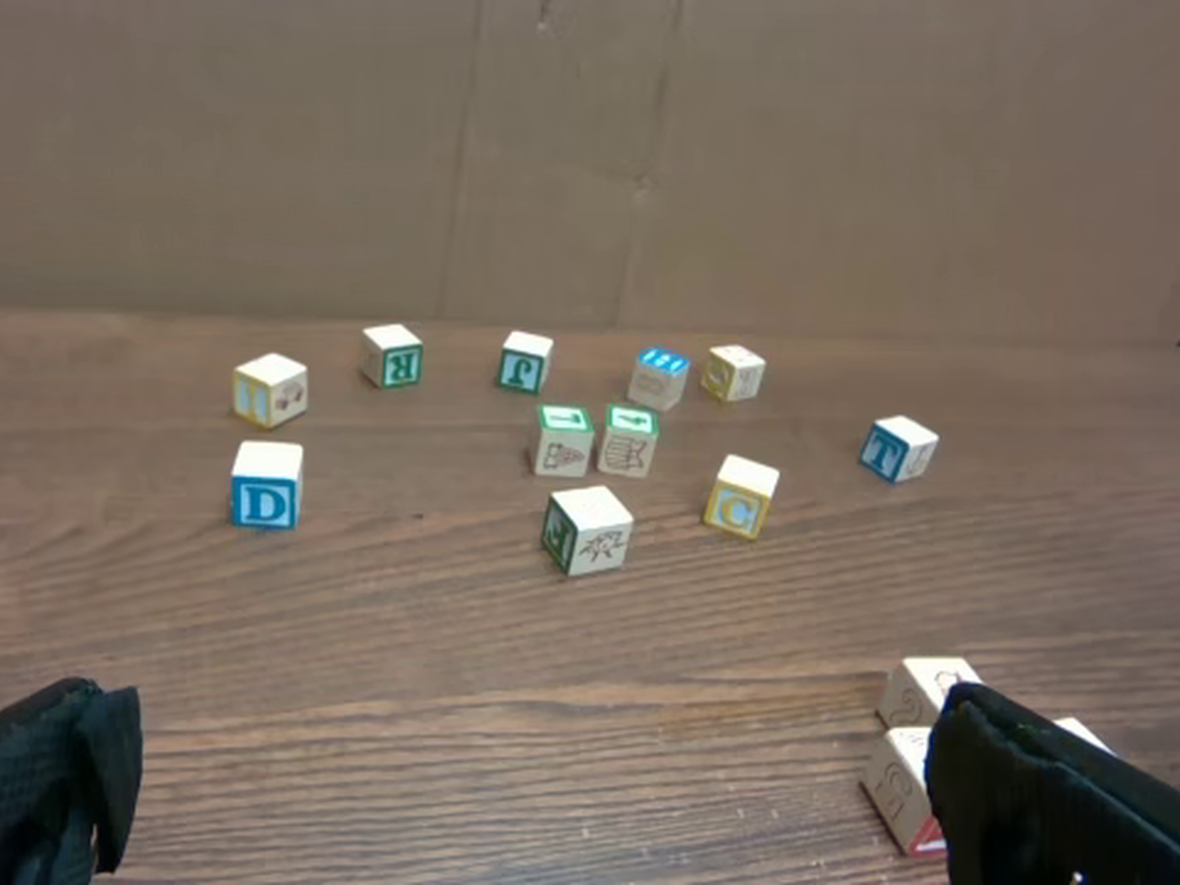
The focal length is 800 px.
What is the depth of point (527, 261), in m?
0.63
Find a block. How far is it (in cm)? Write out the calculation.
Position in the image: (586, 537)
Opposite edges: (544, 531), (630, 531)
Size in the image = 630 − 544 = 86 px
Real size ≈ 4.2 cm
Distance = focal length × real size ÷ size in the image = 800 × 4.2 ÷ 86 = 39.1 cm
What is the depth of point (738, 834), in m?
0.28
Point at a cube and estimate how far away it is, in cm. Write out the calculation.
Position in the image: (269, 379)
Opposite edges: (234, 390), (306, 390)
Size in the image = 306 − 234 = 72 px
Real size ≈ 4.0 cm
Distance = focal length × real size ÷ size in the image = 800 × 4.0 ÷ 72 = 44.4 cm
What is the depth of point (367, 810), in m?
0.26
